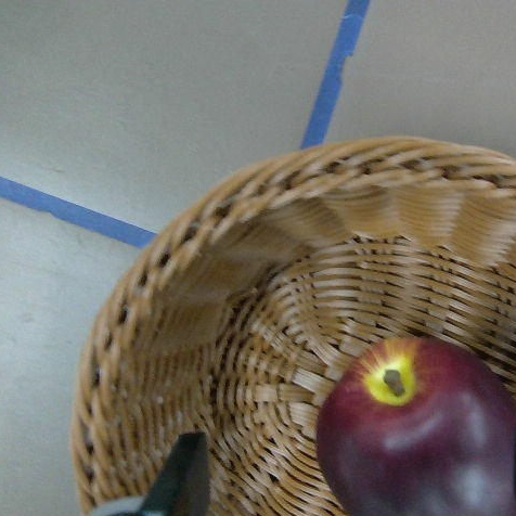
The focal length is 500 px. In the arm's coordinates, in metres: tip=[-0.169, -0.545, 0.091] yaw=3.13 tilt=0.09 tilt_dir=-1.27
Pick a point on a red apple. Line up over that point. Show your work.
Red apple: pixel (418, 423)
Spot straight below the gripper: (355, 416)
Offset right in the image: about 0.023 m
Offset up in the image: about -0.001 m
Image right, in the arm's axes = (cos(yaw), sin(yaw)) = (cos(3.13), sin(3.13)) = (-1.000, 0.012)
Image up, in the arm's axes = (-sin(yaw), cos(yaw)) = (-0.012, -1.000)
Move = offset right * image right + offset up * image up = 0.023 * (-1.000, 0.012) + (-0.001) * (-0.012, -1.000) = (-0.023, 0.001) m
Target = tip + move = (-0.169, -0.545) + (-0.023, 0.001) = (-0.192, -0.544) m
Length of the move = sqrt((-0.023)^2 + 0.001^2) = 0.023 m
Lined up to begin with (within 0.02 m)? 0.023 >= 0.02, so no
